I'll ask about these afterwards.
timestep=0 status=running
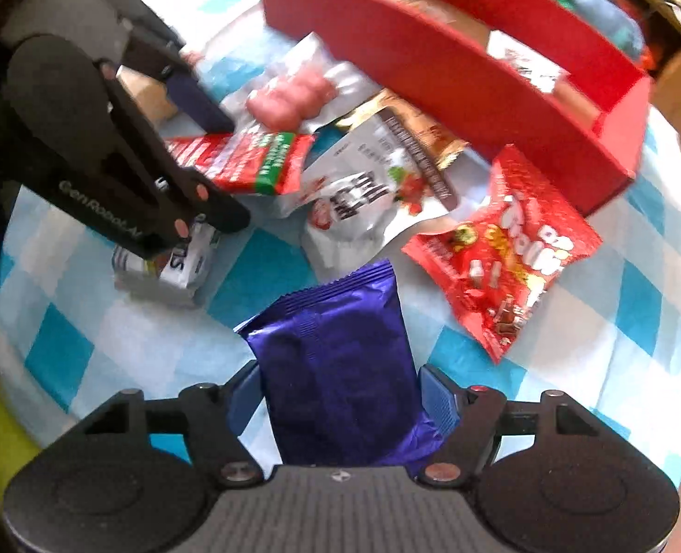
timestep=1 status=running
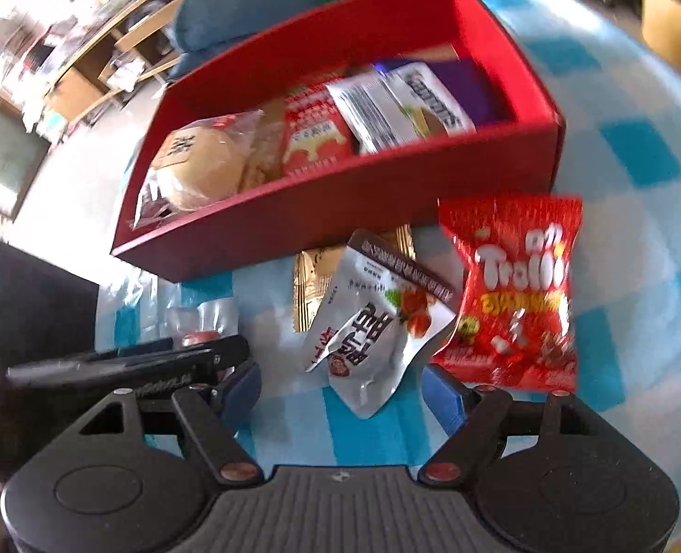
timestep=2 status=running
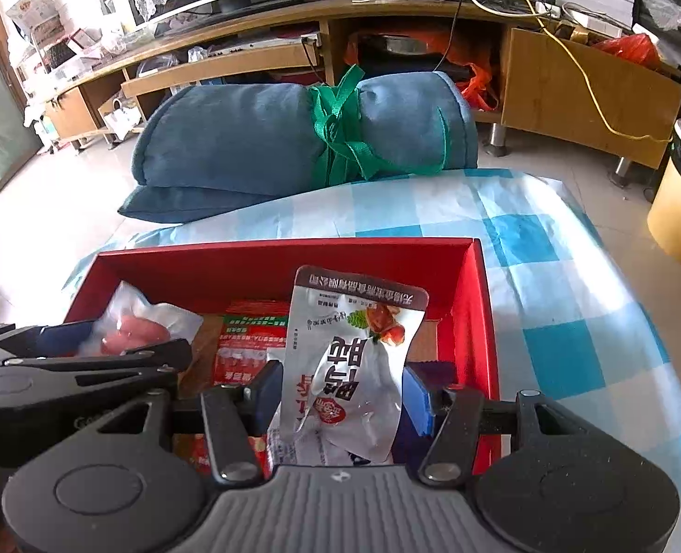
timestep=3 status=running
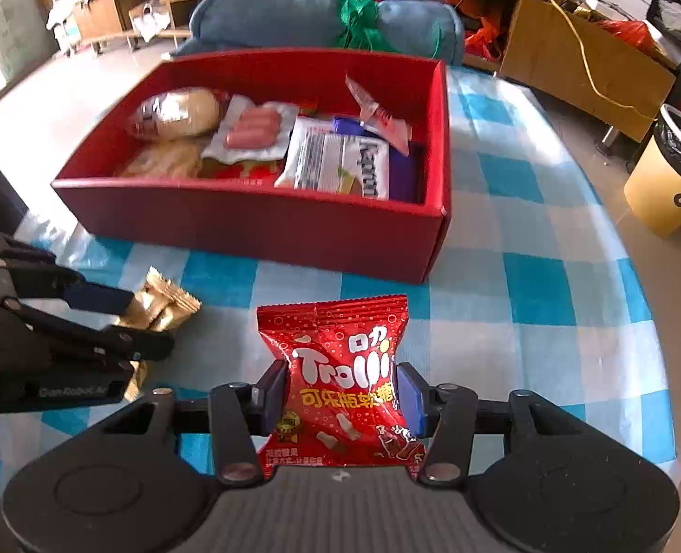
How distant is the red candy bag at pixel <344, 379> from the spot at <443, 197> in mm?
About 94 mm, straight-line.
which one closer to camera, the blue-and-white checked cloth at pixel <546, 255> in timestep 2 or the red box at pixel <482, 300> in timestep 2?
The red box.
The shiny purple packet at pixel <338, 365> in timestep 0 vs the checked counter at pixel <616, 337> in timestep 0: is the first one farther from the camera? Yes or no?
no
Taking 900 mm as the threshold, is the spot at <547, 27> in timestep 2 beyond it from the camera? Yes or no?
no
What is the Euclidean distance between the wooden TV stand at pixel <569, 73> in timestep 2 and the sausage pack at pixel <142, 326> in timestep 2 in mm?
Looks like 749 mm.
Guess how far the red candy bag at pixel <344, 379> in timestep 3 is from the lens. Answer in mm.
Roughly 136 mm from the viewpoint.
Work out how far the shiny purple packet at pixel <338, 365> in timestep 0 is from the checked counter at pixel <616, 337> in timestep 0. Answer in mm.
About 182 mm apart.
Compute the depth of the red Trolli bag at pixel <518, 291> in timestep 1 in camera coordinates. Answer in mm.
Approximately 136 mm.
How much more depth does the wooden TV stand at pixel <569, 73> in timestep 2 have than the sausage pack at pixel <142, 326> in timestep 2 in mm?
Roughly 294 mm farther from the camera.
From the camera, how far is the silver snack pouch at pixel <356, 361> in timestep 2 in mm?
Close to 135 mm.
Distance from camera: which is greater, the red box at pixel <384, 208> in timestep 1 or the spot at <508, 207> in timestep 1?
That would be the red box at pixel <384, 208> in timestep 1.
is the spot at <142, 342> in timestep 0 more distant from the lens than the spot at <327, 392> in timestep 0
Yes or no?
yes
